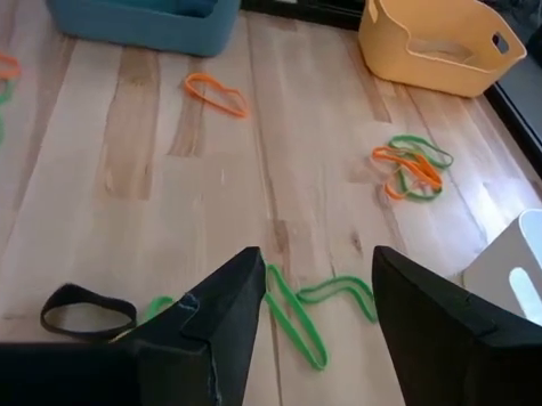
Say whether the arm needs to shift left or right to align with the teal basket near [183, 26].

left

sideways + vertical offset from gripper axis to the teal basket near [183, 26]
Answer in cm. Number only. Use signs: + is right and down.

(-12.1, -9.2)

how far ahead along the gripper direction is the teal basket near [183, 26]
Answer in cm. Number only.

32.5

